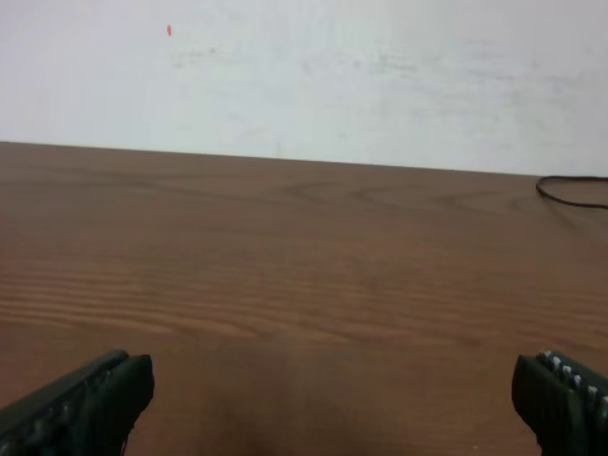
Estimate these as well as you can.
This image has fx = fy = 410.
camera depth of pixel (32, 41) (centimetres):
56
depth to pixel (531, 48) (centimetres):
52
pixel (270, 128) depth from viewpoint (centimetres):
60
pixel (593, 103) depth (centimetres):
55
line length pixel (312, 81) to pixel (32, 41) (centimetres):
37
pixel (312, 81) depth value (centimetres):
56
